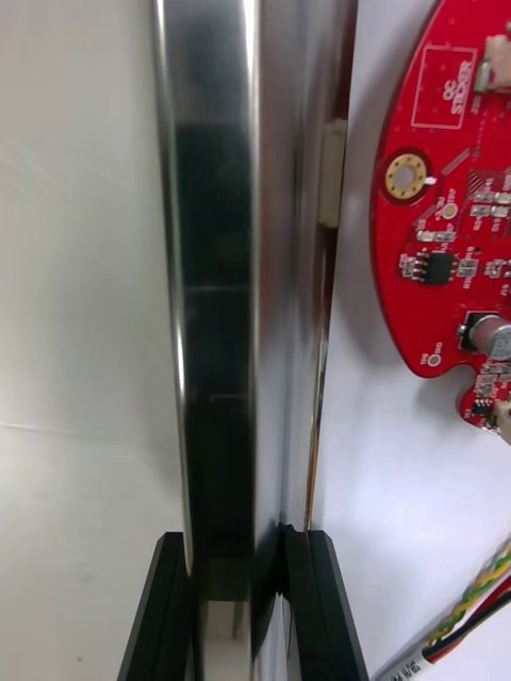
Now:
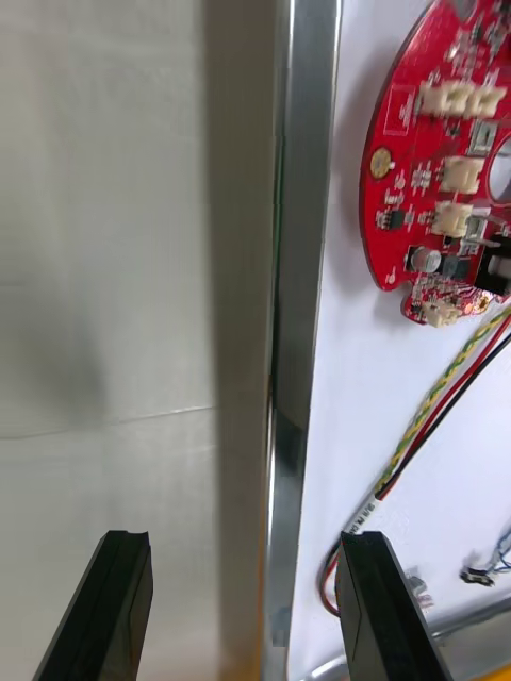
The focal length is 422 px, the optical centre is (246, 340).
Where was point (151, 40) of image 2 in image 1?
out of view
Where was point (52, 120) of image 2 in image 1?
out of view
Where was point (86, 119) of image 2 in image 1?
out of view
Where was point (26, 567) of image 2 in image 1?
out of view
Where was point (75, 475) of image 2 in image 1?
out of view
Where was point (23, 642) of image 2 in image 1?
out of view
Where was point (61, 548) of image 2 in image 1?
out of view
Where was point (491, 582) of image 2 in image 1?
out of view
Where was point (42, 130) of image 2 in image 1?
out of view
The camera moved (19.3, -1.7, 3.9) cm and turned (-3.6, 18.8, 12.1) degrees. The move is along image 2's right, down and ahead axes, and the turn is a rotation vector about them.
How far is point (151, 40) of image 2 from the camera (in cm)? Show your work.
Match in image 1: out of view, so can't triangulate
Depth by eye: about 8.8 cm
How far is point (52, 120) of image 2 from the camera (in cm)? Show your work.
Match in image 1: out of view, so can't triangulate
Depth by eye: about 8.8 cm
